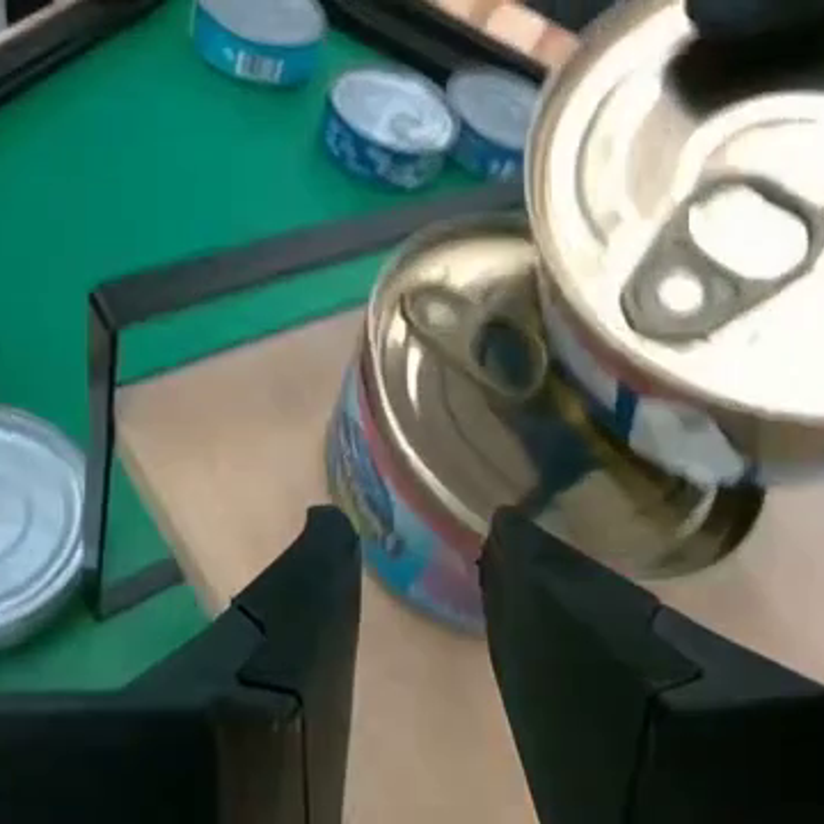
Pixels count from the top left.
**Question:** Give the distance from the end effector fingertips to the gold-lidded tin near (445,447). Report lengths in cm. No need to be exact.
**Answer:** 3

